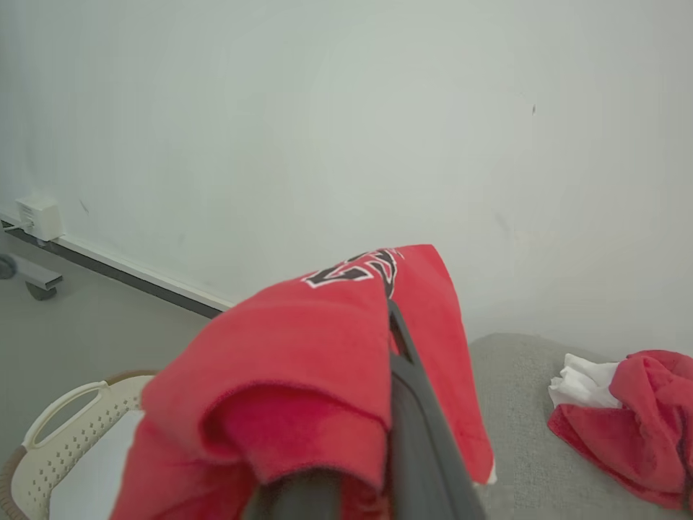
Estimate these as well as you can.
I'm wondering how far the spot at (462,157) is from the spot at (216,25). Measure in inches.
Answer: 17.2 inches.
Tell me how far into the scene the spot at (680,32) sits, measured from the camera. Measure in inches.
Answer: 14.6 inches.
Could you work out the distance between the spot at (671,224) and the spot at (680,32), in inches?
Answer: 9.2 inches.
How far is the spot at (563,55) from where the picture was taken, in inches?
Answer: 16.8 inches.
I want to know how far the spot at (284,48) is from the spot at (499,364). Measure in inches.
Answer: 21.5 inches.
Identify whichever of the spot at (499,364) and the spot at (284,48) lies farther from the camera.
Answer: The spot at (284,48).
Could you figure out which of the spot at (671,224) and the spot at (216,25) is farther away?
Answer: The spot at (216,25).
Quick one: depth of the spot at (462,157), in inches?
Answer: 20.4 inches.
